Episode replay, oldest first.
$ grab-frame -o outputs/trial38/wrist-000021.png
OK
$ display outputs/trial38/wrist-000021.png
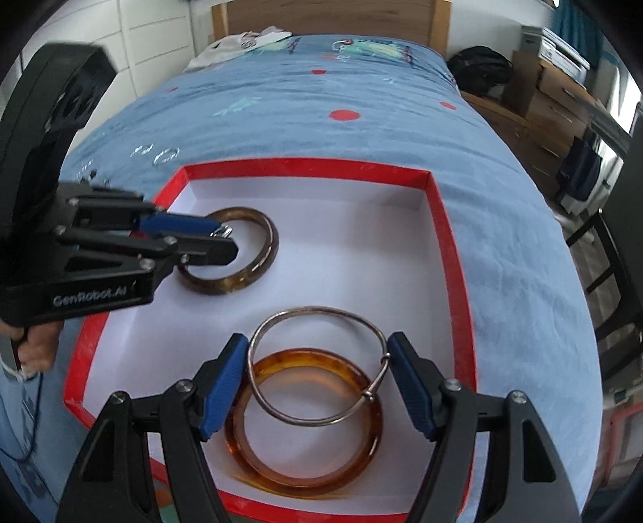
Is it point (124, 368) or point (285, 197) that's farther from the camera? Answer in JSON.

{"answer": "point (285, 197)"}

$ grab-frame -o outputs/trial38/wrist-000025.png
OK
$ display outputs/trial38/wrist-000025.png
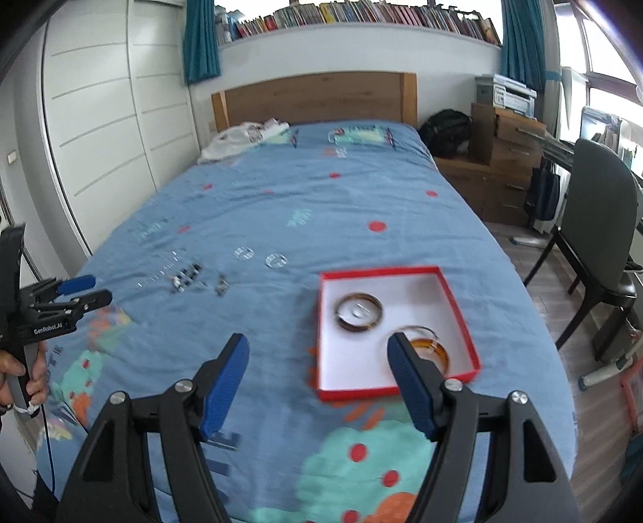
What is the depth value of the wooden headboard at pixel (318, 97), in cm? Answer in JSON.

{"answer_cm": 145.4}

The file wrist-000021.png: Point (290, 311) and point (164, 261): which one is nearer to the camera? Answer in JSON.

{"answer": "point (164, 261)"}

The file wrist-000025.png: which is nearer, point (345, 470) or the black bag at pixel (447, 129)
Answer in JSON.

{"answer": "point (345, 470)"}

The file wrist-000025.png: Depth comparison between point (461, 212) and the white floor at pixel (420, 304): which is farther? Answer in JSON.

{"answer": "point (461, 212)"}

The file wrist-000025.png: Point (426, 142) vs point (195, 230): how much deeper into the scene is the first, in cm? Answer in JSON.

{"answer_cm": 70.4}

